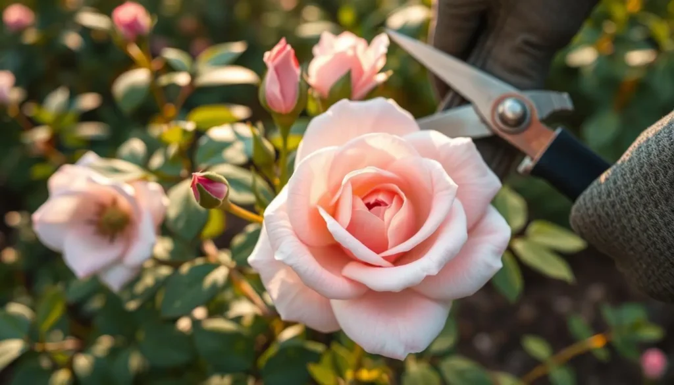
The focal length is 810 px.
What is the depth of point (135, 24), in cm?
49.3
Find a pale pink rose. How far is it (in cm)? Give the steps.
Position in the image: (380, 229)
Opposite edges: (312, 326), (444, 136)
Size in pixels = √((444 − 312)² + (326 − 136)²) = 231 px
True size ≈ 9.2 cm
Depth = focal length × true size / size in pixels = 810 × 9.2 / 231 = 32.3 cm
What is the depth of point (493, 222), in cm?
33.0
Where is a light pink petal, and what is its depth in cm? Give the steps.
Position in the image: (355, 123)
Opposite edges: (303, 137), (409, 112)
Size in pixels = √((409 − 303)² + (137 − 112)²) = 109 px
True size ≈ 4.5 cm
Depth = focal length × true size / size in pixels = 810 × 4.5 / 109 = 33.4 cm
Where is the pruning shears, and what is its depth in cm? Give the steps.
Position in the image: (510, 119)
Opposite edges: (387, 32), (595, 178)
Size in pixels = √((595 − 387)² + (178 − 32)²) = 254 px
True size ≈ 12.4 cm
Depth = focal length × true size / size in pixels = 810 × 12.4 / 254 = 39.5 cm
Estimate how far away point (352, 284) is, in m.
0.32
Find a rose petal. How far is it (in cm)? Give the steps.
Position in the image: (416, 257)
Opposite edges: (364, 284), (465, 230)
Size in pixels = √((465 − 364)² + (284 − 230)²) = 115 px
True size ≈ 4.3 cm
Depth = focal length × true size / size in pixels = 810 × 4.3 / 115 = 30.3 cm
